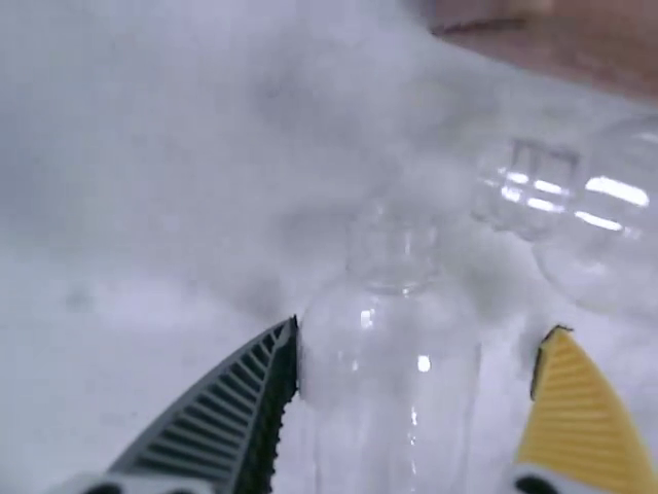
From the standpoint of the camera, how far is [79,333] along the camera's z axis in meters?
0.14

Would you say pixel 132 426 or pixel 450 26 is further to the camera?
pixel 132 426

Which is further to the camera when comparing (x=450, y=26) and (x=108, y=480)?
(x=450, y=26)

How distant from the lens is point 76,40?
0.10 meters

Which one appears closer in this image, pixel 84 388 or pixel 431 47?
pixel 431 47

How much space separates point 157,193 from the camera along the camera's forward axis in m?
0.12

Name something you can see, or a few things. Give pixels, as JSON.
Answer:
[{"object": "clear capless bottle", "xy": [396, 355]}]

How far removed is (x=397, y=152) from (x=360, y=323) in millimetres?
46

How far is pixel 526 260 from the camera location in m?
0.13

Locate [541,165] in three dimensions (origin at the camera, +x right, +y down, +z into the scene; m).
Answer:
(0.052, -0.021, 0.115)

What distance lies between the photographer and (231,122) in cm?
11.2

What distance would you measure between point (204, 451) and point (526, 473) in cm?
5.4

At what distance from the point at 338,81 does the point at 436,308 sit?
6.4cm

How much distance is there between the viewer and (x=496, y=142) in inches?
4.46

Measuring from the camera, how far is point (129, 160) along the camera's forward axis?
0.12 metres

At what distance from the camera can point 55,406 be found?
0.15m

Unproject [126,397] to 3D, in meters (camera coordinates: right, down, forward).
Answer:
(-0.065, 0.047, 0.148)

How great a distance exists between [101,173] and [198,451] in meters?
0.07
